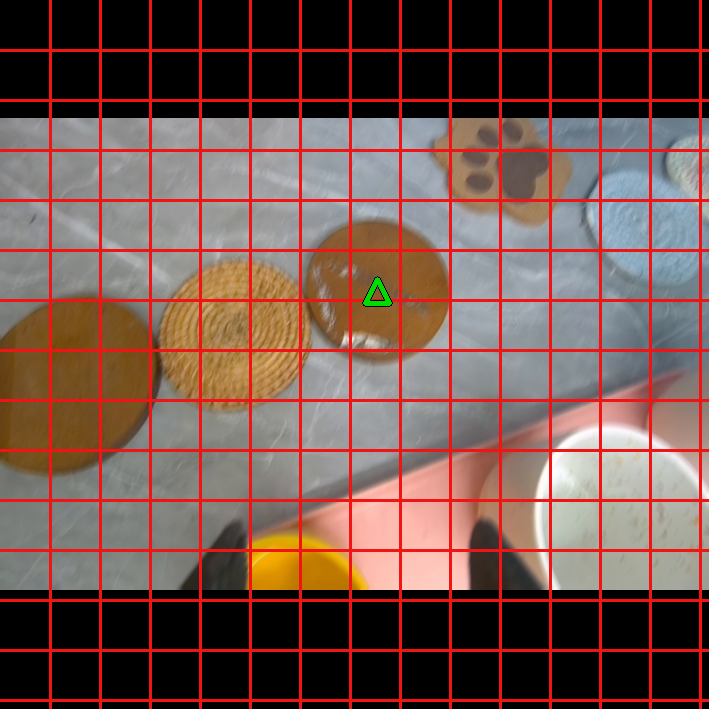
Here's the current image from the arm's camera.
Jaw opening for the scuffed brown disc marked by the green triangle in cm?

Approximately 10.9 centimeters.

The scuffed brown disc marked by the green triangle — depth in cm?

Approximately 31.7 centimeters.

